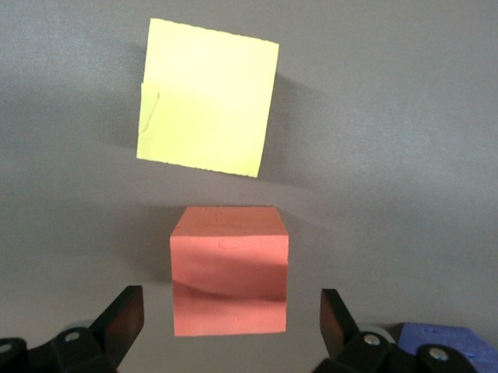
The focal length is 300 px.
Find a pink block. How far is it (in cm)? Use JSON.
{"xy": [229, 250], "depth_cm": 15.7}
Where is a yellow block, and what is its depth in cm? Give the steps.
Location: (208, 85)
Edge pixels: (193, 166), (215, 31)
Span in the image = sqrt((215 - 193)^2 + (166 - 31)^2) = 137 px
Real span: about 6.2 cm
Distance from the camera = focal length * real span / span in the image = 300 * 6.2 / 137 = 13.6 cm
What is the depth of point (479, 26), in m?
0.197
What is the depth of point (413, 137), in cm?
21.0
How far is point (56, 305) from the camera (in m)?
0.221
